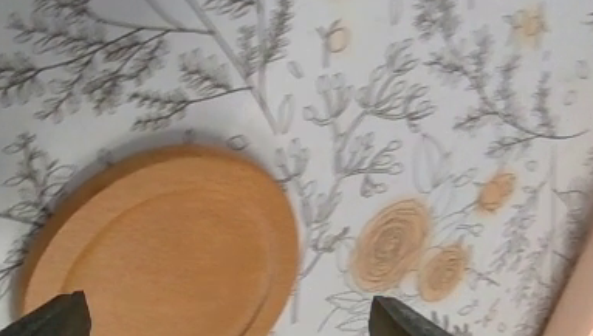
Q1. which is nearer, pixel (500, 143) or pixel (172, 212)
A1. pixel (172, 212)

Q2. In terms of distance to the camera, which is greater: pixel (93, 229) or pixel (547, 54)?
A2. pixel (547, 54)

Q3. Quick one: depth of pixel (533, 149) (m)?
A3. approx. 0.281 m

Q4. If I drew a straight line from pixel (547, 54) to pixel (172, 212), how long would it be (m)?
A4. approx. 0.158 m

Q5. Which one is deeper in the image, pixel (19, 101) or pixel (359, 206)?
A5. pixel (359, 206)

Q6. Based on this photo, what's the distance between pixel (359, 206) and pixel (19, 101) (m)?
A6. approx. 0.123 m

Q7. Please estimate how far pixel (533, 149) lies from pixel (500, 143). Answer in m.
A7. approx. 0.023 m

